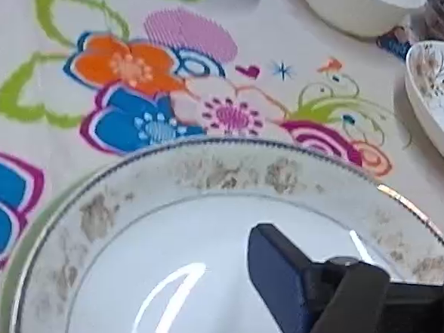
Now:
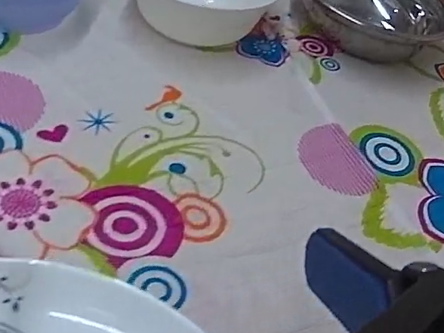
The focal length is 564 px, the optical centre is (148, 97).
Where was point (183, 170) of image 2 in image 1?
[353, 121]
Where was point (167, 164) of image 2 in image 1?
[340, 114]
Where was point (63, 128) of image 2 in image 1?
[256, 69]
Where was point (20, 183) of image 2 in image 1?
[229, 102]
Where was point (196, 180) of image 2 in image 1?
[364, 131]
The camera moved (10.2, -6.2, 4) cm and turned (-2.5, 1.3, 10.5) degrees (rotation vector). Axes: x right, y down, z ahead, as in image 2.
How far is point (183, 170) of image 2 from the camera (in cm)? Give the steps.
Match in image 1: (353, 121)
Lens distortion: too large to triangulate
Estimated depth ≈ 30.3 cm
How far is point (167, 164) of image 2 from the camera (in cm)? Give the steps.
Match in image 1: (340, 114)
Lens distortion: too large to triangulate
Estimated depth ≈ 30.5 cm
